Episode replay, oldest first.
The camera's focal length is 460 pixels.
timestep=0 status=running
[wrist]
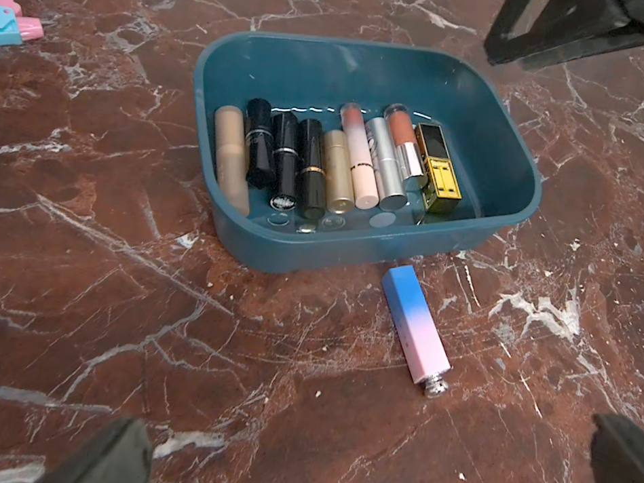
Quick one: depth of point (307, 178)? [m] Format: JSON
{"answer_m": 0.333}

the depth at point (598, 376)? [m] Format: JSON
{"answer_m": 0.342}

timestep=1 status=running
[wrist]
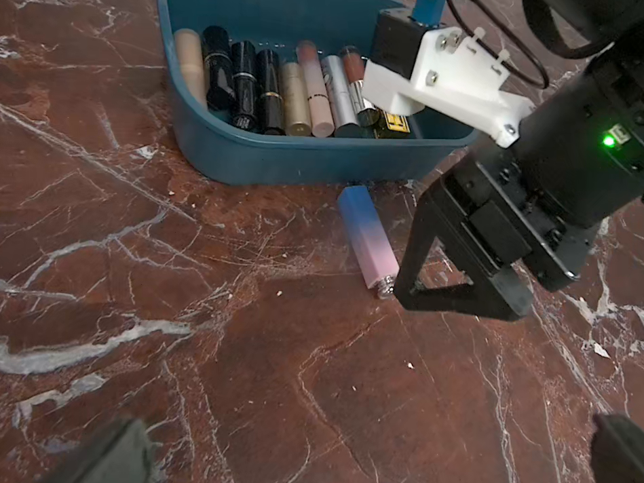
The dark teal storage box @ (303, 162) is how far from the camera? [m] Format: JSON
{"answer_m": 0.303}

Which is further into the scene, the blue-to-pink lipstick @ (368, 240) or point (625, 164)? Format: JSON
{"answer": "blue-to-pink lipstick @ (368, 240)"}

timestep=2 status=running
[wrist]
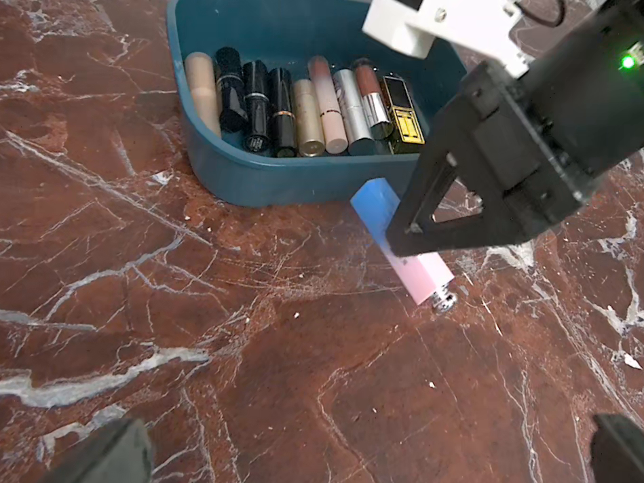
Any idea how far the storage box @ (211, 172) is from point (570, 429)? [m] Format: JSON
{"answer_m": 0.294}

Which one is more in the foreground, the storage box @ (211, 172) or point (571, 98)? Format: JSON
{"answer": "point (571, 98)"}

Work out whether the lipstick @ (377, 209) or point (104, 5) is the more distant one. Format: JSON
{"answer": "point (104, 5)"}

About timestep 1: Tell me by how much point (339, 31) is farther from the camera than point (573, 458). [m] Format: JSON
{"answer_m": 0.077}

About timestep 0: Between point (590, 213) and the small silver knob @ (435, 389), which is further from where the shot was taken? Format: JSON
{"answer": "point (590, 213)"}

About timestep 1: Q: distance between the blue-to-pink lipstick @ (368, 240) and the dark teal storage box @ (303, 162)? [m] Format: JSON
{"answer_m": 0.069}

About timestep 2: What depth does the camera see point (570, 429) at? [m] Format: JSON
{"answer_m": 0.322}

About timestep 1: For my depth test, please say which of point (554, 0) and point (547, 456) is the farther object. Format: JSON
{"answer": "point (547, 456)"}

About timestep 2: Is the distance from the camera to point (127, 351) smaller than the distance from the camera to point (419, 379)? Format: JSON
{"answer": true}

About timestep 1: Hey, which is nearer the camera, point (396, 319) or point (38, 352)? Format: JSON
{"answer": "point (38, 352)"}

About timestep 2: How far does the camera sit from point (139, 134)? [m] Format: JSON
{"answer_m": 0.325}

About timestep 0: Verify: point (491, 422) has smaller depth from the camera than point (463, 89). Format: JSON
{"answer": true}

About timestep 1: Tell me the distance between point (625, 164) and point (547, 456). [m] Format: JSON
{"answer_m": 0.226}

